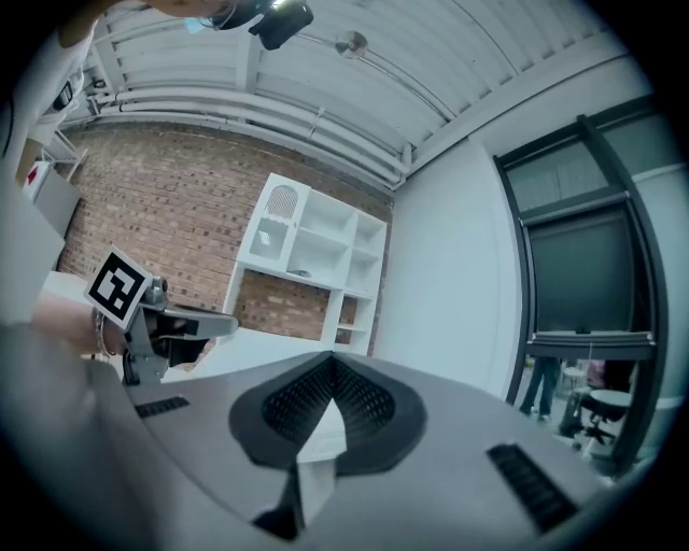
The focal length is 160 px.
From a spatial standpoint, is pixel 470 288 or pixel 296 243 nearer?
pixel 470 288

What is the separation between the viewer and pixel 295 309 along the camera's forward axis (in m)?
1.248

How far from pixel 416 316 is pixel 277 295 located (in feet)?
3.562

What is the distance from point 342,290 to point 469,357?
35.39 inches

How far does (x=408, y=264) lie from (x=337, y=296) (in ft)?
2.346

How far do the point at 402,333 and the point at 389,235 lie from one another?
1.033 meters

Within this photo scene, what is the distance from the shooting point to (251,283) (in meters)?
1.128

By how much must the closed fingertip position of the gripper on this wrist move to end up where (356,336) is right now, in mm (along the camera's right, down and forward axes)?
(140, 447, 1146)

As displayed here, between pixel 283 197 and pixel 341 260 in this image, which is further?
pixel 341 260

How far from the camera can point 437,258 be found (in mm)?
1120

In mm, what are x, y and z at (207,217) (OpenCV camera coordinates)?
(-1025, -435, 1011)

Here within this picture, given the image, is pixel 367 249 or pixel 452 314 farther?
pixel 367 249

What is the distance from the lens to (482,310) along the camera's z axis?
0.739 metres

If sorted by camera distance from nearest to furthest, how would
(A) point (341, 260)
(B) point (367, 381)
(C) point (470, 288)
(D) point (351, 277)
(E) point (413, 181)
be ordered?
(B) point (367, 381), (C) point (470, 288), (A) point (341, 260), (D) point (351, 277), (E) point (413, 181)

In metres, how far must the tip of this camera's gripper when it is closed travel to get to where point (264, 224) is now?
1.025

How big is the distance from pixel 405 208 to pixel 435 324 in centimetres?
121.2

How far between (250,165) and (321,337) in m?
1.598

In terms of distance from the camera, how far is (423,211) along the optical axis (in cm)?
135.3

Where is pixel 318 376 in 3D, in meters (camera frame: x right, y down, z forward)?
(-0.013, 0.062, 0.088)

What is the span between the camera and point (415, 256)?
1.337 meters

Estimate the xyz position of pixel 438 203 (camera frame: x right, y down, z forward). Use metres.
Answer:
(0.841, -0.601, 1.201)

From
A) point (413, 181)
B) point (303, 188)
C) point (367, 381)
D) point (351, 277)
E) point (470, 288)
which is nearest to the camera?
point (367, 381)

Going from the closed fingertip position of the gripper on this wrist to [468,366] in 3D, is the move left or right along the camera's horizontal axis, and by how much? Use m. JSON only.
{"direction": "right", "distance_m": 0.738}

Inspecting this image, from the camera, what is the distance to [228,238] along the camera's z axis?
1076 mm

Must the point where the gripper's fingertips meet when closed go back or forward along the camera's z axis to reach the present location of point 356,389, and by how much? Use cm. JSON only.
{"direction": "back", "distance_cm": 2.7}

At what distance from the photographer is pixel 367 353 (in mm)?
1465

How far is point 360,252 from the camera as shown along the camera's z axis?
1.237 m
